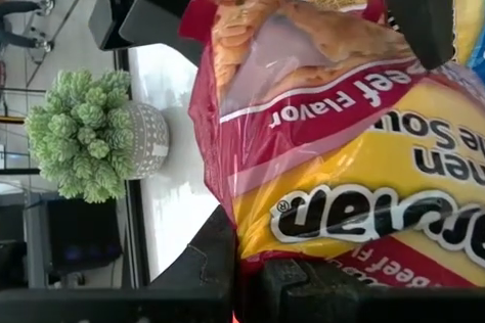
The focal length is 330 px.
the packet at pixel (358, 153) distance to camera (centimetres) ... 7.5
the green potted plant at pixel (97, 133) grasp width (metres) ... 0.119
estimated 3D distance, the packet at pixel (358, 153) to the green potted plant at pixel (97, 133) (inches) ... 11.7
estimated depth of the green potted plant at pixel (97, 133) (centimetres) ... 33.2
